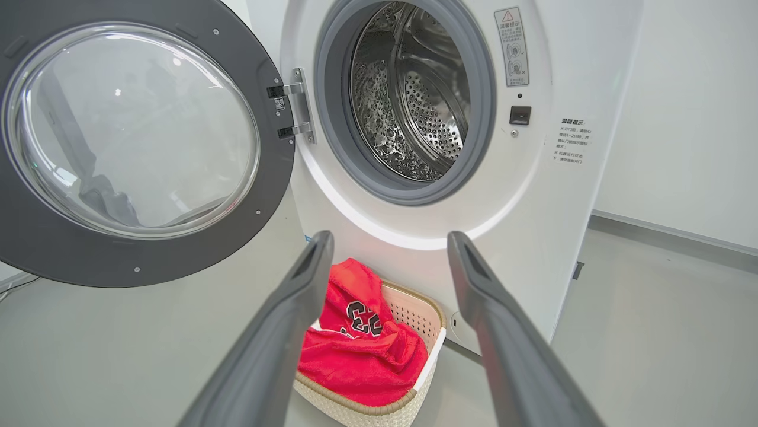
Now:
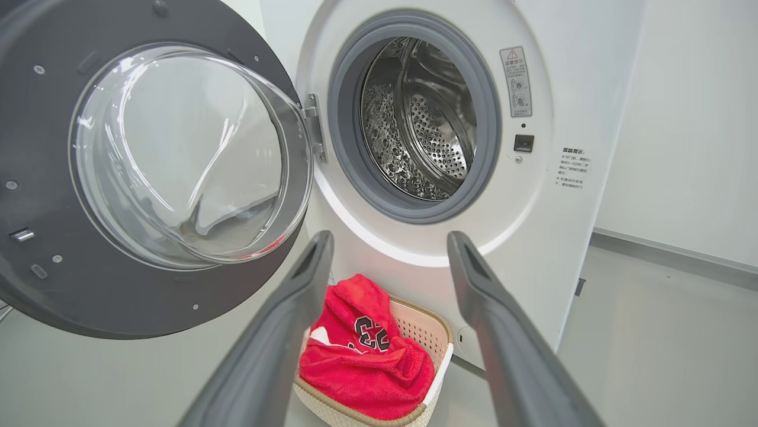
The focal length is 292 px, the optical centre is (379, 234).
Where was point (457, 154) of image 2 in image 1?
[453, 134]
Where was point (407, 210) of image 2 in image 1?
[400, 191]
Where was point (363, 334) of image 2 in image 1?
[356, 319]
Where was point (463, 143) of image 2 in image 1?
[460, 123]
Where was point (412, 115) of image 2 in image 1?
[407, 93]
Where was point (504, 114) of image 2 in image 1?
[499, 84]
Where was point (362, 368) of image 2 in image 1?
[354, 353]
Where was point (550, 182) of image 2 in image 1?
[548, 157]
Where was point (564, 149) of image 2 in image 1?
[563, 120]
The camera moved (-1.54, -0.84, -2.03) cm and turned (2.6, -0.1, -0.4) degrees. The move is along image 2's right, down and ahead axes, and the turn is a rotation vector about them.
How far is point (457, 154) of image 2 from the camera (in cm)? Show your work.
In image 1: (453, 134)
Lens distortion: small
Corrected for the turn = (453, 134) rotated by (-2.6, 0.1, 0.4) degrees = (453, 149)
Parallax in y = 149 - 154 = -5 px, too small to triangulate
Estimated depth ≈ 82.3 cm
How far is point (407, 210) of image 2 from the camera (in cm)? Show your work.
In image 1: (400, 191)
Lens distortion: small
Corrected for the turn = (400, 191) rotated by (-2.6, 0.1, 0.4) degrees = (401, 205)
Parallax in x = 401 - 407 = -6 px, too small to triangulate
Estimated depth ≈ 54.1 cm
